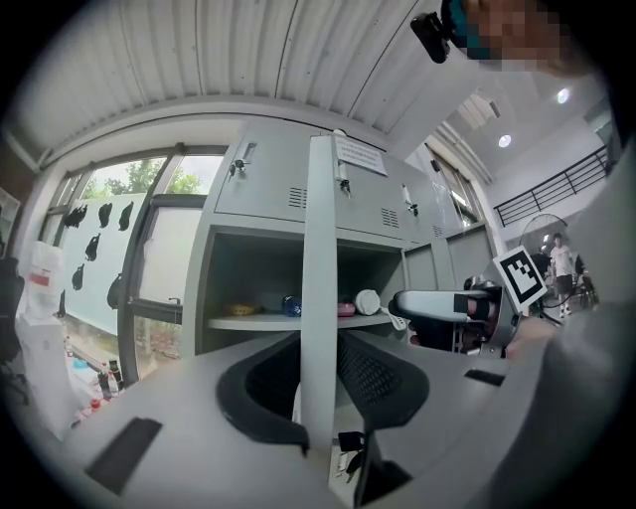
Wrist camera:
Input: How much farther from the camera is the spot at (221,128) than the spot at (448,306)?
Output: 33.8 inches.
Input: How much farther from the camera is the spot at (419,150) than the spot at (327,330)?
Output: 66.3 inches.
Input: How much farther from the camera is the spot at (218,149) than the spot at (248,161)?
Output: 30.8 inches.
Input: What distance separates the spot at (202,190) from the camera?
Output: That's 40.3 inches.
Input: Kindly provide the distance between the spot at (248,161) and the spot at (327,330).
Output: 18.2 inches or so.
